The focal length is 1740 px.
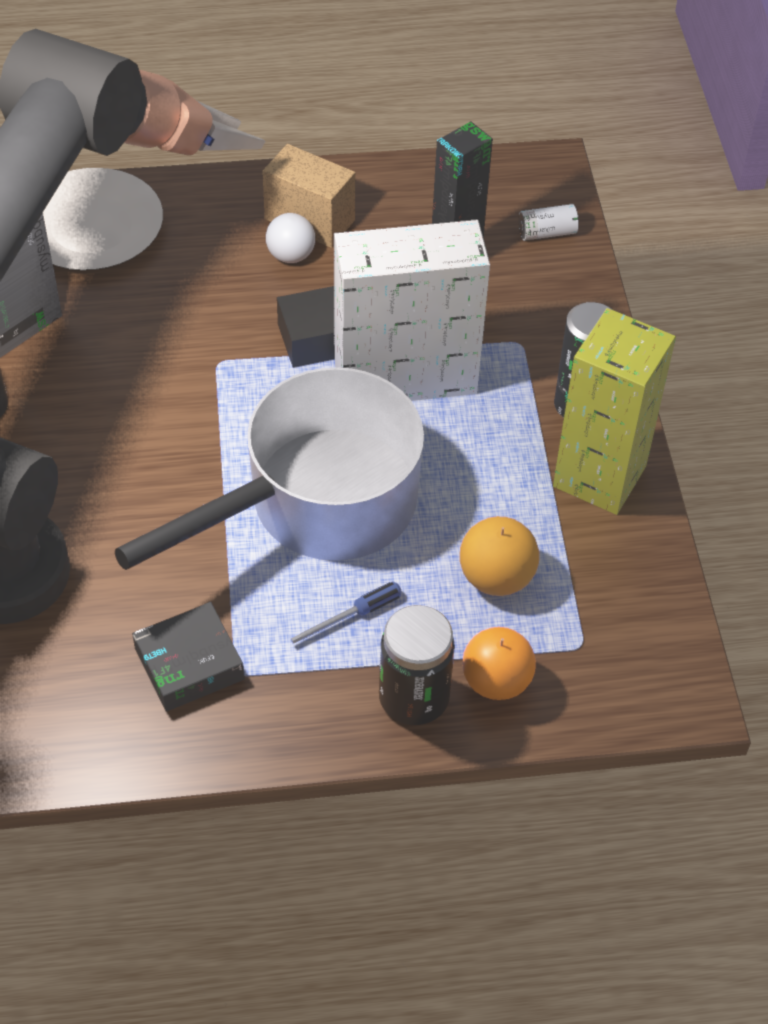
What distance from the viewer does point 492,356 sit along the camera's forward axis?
1.868 metres

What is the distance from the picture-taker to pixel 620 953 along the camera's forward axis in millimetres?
2159

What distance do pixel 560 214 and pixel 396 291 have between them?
1.137 feet

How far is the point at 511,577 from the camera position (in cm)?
163.8

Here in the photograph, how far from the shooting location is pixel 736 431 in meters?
2.660

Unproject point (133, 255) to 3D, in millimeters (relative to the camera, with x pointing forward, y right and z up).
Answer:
(1929, -277, 284)

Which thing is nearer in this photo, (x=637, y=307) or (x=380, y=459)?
(x=380, y=459)

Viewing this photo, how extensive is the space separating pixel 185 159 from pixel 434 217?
120.4 cm

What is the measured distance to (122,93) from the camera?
1.597 meters

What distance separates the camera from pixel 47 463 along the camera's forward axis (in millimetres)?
1565

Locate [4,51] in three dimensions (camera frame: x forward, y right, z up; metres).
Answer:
(3.151, -0.686, 0.833)

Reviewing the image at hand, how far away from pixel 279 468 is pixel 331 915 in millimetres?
689

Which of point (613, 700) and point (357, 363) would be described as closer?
point (613, 700)

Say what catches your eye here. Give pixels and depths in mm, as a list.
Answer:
- screwdriver (359, 607): 1656 mm
- box (462, 176): 1819 mm

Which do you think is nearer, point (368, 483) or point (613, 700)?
point (613, 700)

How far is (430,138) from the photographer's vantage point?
3.038m

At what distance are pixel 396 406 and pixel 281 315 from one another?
0.649ft

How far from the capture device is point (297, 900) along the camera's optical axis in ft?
7.190
